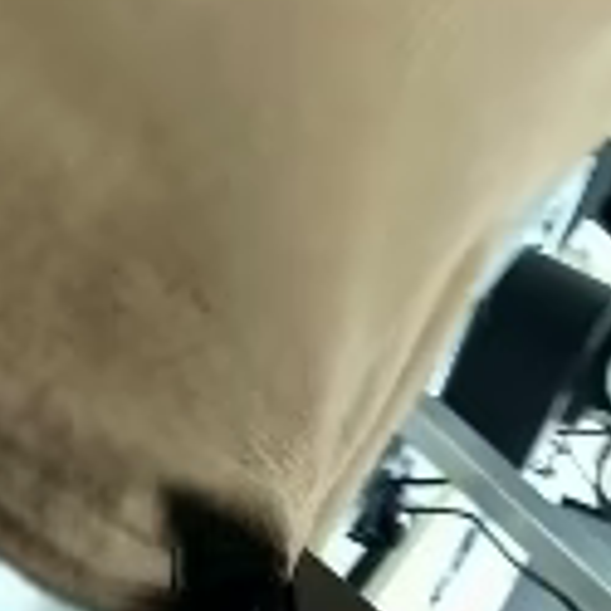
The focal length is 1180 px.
In the comparison between the spot at (408, 579) and the spot at (505, 466), the closer to the camera is the spot at (505, 466).
Measured from the camera, the spot at (549, 261) is 74.4cm away.
Measured point to point, the spot at (549, 261) and the spot at (432, 510) are 18.3cm apart.
